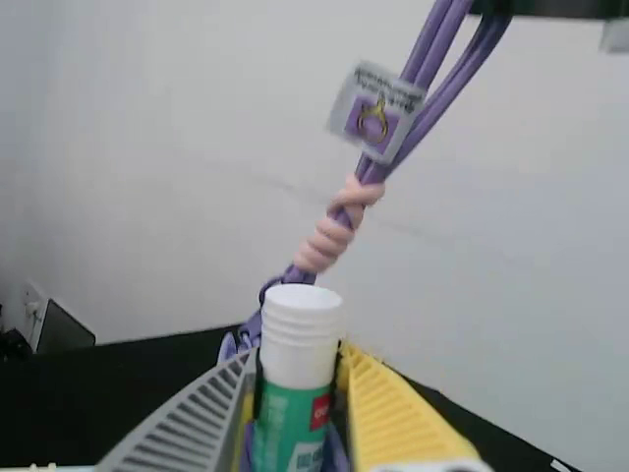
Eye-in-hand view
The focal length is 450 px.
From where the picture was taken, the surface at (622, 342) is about 555 mm away.
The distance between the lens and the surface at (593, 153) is 576 mm.
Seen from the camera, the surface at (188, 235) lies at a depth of 1043 mm.
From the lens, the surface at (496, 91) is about 634 mm away.
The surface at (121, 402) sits 441 mm from the camera.
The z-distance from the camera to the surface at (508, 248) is 626 mm.
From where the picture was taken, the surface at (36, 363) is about 455 mm away.
